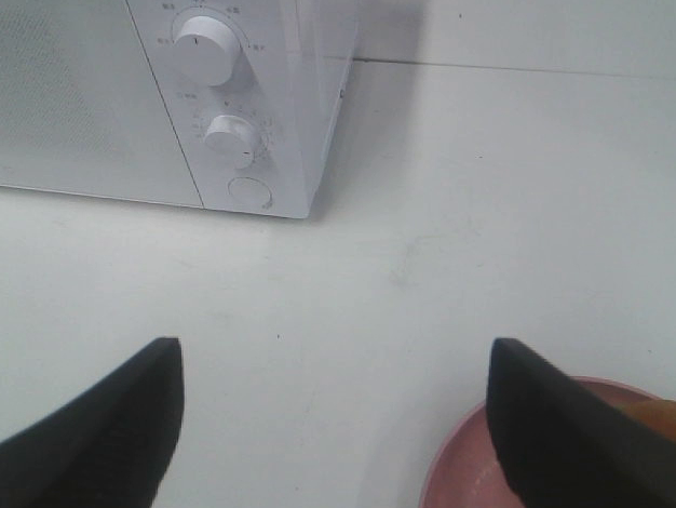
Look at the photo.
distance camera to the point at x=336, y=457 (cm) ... 35.6
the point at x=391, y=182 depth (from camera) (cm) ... 48.8
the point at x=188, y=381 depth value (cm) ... 39.0
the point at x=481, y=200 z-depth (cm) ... 47.2
